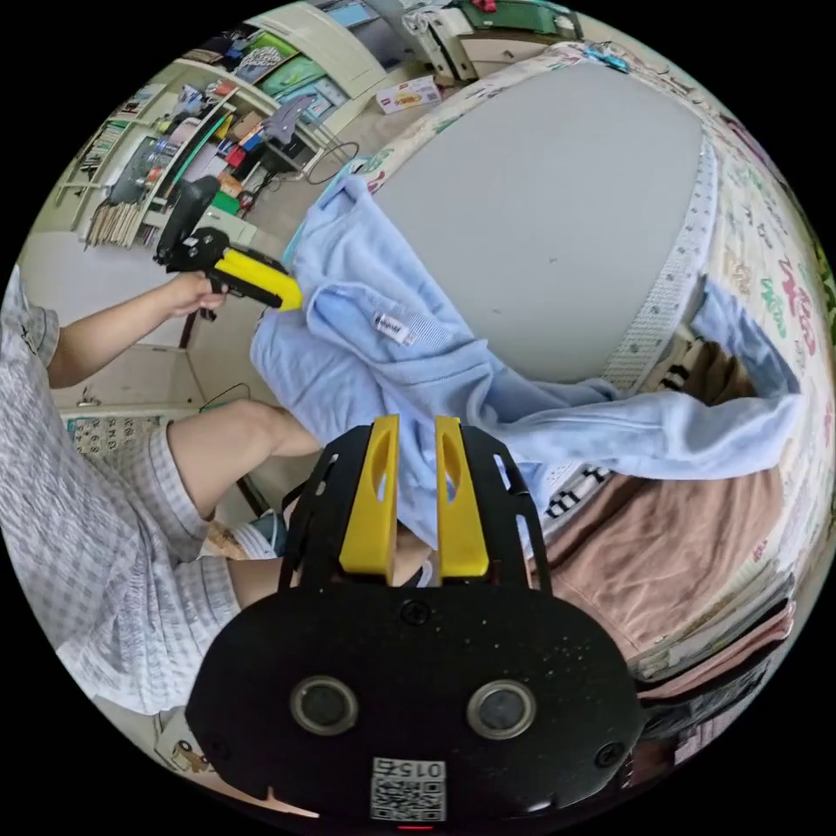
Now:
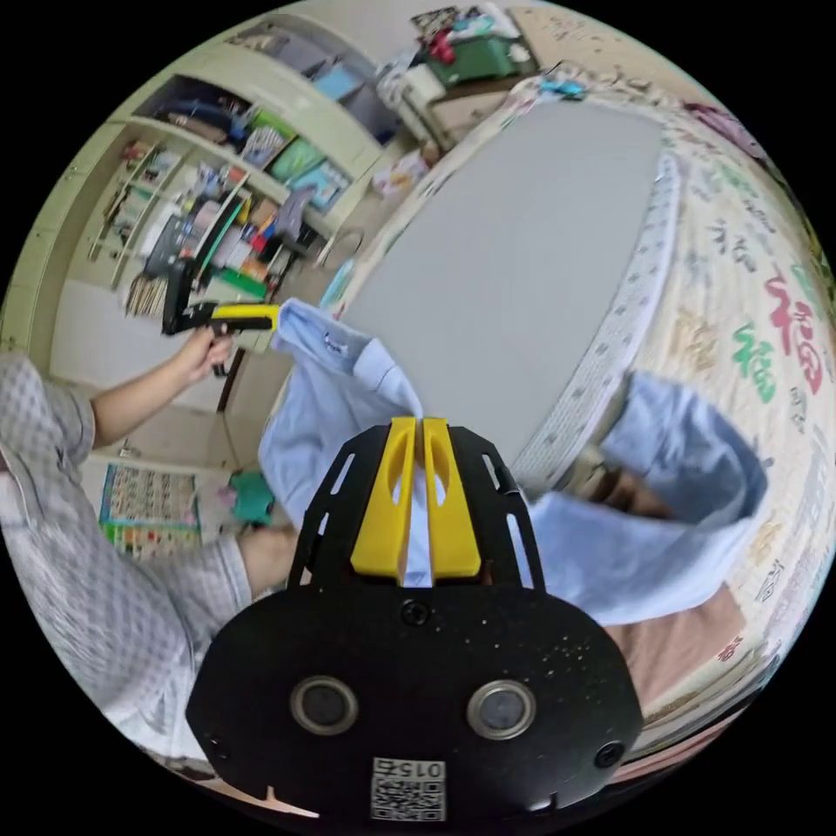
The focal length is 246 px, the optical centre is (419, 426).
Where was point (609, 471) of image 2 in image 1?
[706, 343]
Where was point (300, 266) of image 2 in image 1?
[279, 181]
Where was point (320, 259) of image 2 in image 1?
[305, 171]
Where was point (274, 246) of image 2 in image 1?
[251, 163]
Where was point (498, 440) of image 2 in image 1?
[611, 302]
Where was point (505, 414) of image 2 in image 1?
[616, 278]
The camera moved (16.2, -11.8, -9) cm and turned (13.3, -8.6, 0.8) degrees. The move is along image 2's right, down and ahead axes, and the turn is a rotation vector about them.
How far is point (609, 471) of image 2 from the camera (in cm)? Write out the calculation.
Match in image 1: (706, 343)
Lens distortion: too large to triangulate
Estimated depth ≈ 21.9 cm
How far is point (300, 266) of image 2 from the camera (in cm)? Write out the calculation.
Match in image 1: (279, 181)
Lens distortion: too large to triangulate
Estimated depth ≈ 167.6 cm
